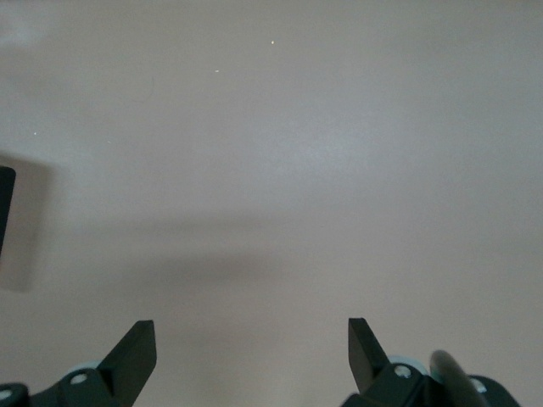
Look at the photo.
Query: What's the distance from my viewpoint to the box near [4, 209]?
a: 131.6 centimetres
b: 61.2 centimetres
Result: b
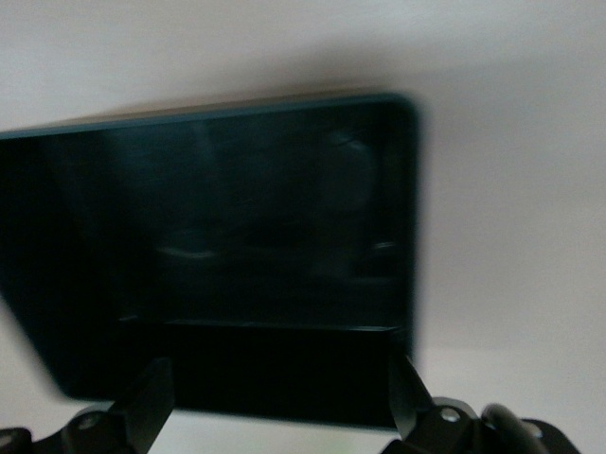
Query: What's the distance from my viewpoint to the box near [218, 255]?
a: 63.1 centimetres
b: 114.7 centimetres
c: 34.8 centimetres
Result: c
